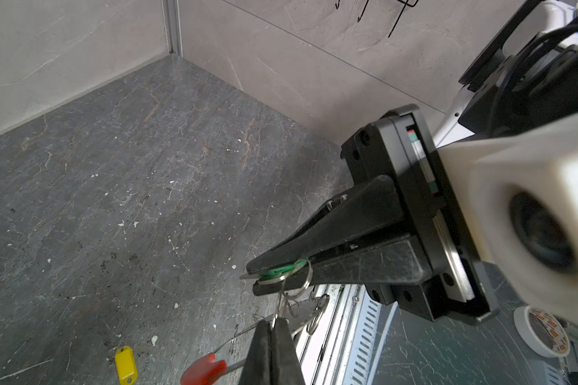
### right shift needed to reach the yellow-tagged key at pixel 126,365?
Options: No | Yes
No

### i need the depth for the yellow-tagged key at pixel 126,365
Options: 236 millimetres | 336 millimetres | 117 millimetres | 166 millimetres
336 millimetres

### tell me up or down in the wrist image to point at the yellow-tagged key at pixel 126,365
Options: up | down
down

